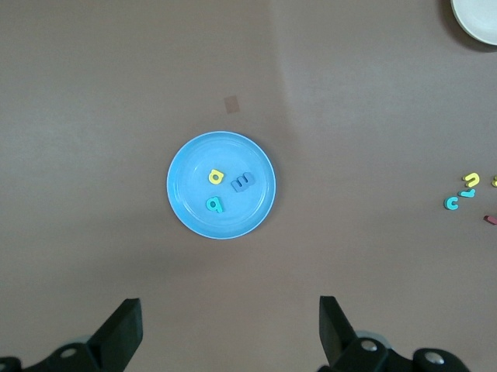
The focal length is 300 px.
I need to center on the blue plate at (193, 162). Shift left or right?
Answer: left
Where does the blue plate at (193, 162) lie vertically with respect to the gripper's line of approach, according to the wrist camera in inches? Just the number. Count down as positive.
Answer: -3.0
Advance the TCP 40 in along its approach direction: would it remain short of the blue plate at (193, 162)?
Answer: no
